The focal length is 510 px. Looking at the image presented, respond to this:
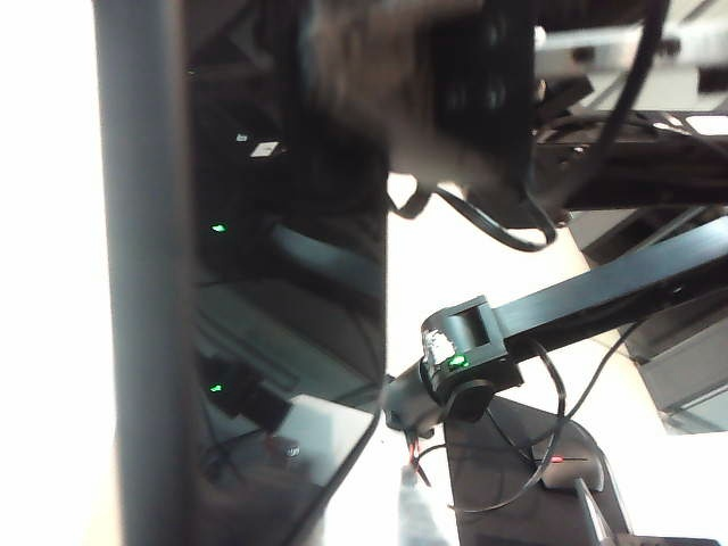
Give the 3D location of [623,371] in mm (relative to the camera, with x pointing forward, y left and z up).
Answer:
(3742, -1803, -700)

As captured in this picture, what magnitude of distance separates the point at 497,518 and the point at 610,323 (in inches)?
8.98

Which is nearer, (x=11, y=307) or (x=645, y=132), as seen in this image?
(x=645, y=132)

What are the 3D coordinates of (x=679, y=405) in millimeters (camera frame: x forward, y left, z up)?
(3683, -2170, -931)

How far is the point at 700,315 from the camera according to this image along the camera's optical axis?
3788 millimetres

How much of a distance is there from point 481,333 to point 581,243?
4.638m

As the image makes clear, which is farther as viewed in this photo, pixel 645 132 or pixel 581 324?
pixel 581 324

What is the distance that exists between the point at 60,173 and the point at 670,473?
0.807m

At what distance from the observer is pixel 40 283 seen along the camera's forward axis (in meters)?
0.369

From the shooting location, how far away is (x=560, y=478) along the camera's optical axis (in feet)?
1.931

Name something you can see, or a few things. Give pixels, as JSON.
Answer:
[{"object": "charging cable", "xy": [501, 233]}, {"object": "black glossy phone", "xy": [286, 320]}]

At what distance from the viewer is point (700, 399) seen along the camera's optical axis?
3603mm

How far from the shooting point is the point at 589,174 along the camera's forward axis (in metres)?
0.284

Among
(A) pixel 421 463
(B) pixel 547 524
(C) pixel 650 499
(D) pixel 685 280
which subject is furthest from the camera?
(C) pixel 650 499

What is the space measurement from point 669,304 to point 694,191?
0.136m

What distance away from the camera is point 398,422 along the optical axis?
1.624 feet

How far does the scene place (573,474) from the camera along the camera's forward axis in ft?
1.971

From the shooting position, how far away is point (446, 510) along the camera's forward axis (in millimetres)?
478
